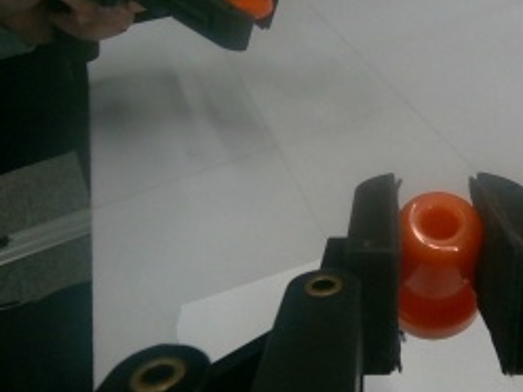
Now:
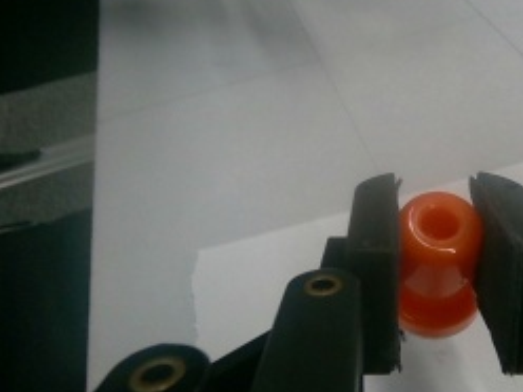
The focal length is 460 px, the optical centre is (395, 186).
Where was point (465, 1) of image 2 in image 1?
[393, 91]
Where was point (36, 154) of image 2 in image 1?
[5, 241]
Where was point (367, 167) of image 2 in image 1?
[316, 234]
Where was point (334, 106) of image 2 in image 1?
[287, 183]
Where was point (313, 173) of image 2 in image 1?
[270, 239]
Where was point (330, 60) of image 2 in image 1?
[283, 146]
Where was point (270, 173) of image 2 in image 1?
[236, 241]
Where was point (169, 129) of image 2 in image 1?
[152, 211]
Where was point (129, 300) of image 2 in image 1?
[124, 349]
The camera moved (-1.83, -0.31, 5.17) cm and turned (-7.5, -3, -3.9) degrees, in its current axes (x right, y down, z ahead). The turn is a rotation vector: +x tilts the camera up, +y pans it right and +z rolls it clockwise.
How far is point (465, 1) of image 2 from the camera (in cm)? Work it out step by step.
Same point in image 1: (393, 91)
Lens distortion: small
Corrected for the turn = (393, 91) rotated by (7.5, 3, 3.9) degrees = (426, 27)
Disparity in x = 426 − 465 = -39 px
Pixels from centre = 426 − 395 = 31 px
Depth = (focal length × move right − pixels from centre × move ahead) / disparity = (460 × (-1.83) − 31 × 5.17) / (-39) = (-841.8 − 160.27) / (-39) = -1002.07 / (-39) = 25.7 cm
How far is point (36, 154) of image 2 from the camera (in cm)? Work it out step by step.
Same point in image 1: (5, 241)
Lens distortion: small
Corrected for the turn = (5, 241) rotated by (7.5, 3, 3.9) degrees = (45, 155)
Disparity in x = 45 − 36 = 9 px, too small to triangulate
Depth by eye ≈ 117.8 cm
